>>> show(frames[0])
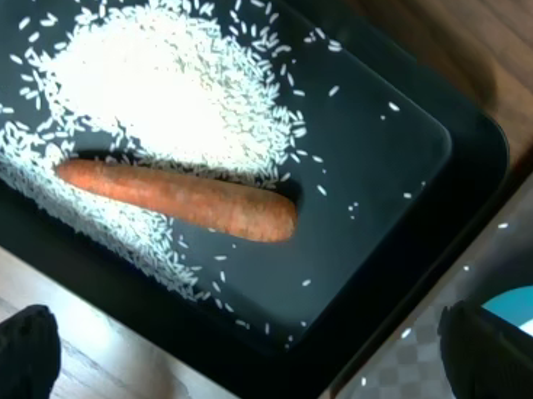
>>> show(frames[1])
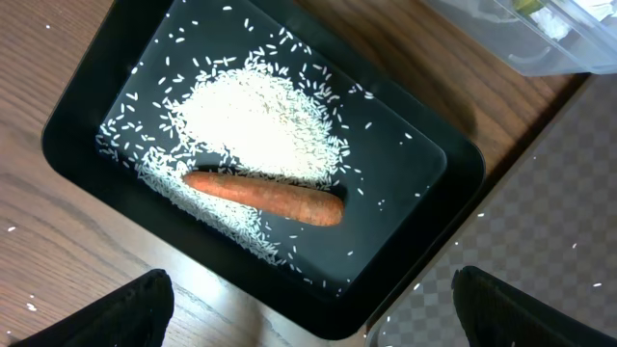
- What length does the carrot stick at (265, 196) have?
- I'd put the carrot stick at (265, 196) at 13.0 centimetres.
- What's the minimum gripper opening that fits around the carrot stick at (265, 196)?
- 2.4 centimetres wide.
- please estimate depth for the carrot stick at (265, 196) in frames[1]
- Approximately 24.1 centimetres.
